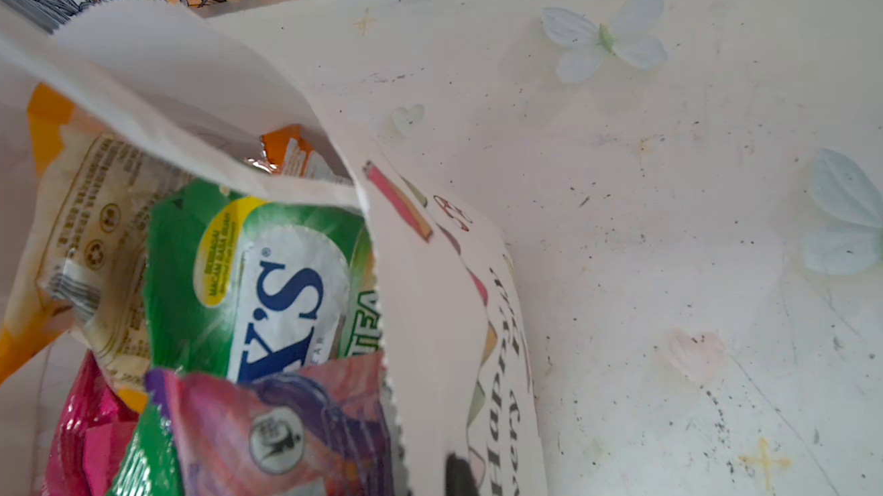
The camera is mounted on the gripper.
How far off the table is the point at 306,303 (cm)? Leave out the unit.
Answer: 22.2
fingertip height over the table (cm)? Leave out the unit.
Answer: 23.9
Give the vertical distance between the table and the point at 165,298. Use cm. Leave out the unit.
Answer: 24.4
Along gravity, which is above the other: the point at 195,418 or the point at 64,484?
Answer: point at 195,418
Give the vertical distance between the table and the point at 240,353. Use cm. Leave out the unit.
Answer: 23.2
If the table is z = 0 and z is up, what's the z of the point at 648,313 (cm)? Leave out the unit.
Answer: 0.0
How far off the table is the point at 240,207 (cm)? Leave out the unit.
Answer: 23.8
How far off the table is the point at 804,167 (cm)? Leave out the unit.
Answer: 0.0
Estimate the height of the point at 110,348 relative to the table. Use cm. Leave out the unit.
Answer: 23.6
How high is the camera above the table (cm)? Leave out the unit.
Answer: 34.0
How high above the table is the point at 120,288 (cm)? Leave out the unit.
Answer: 23.9
